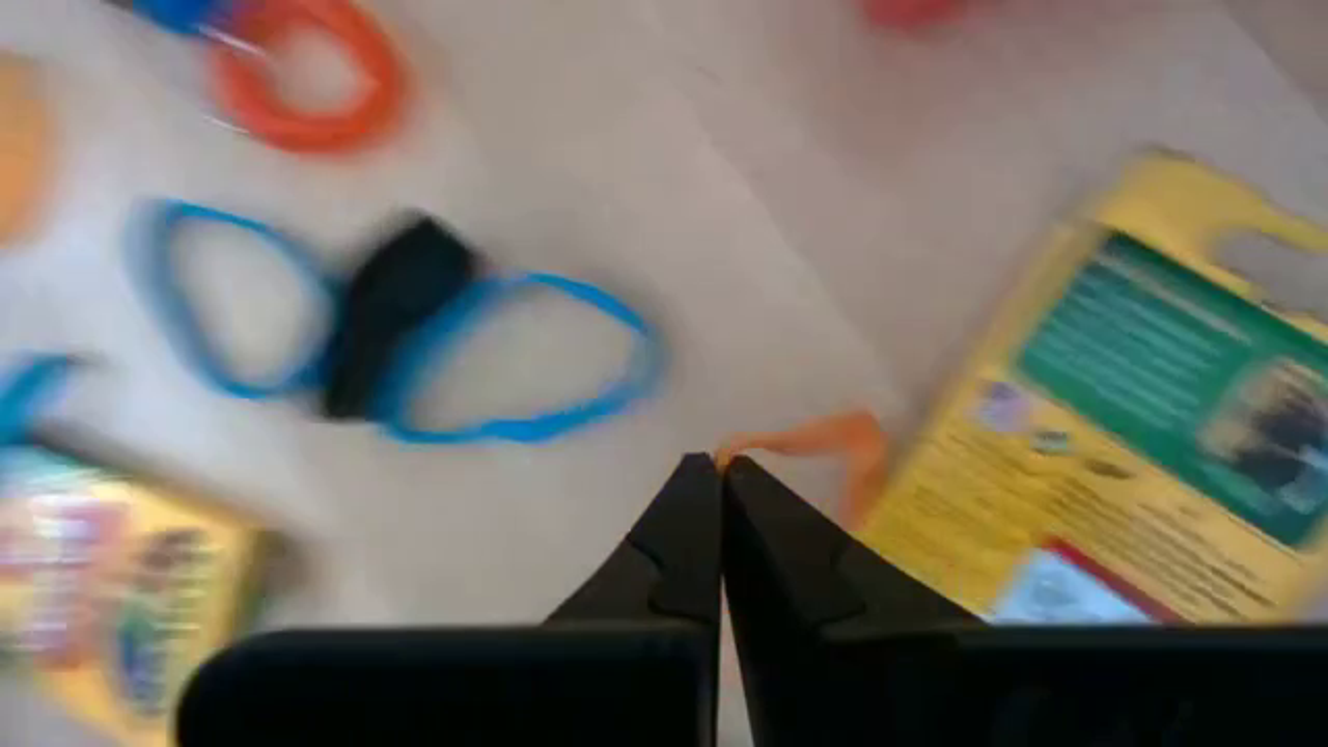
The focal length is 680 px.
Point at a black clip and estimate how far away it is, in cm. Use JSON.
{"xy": [405, 328], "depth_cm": 16.6}
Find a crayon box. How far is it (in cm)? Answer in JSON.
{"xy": [1131, 434], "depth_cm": 13.2}
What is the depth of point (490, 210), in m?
0.17
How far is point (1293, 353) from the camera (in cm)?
12.7
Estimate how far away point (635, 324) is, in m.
0.16
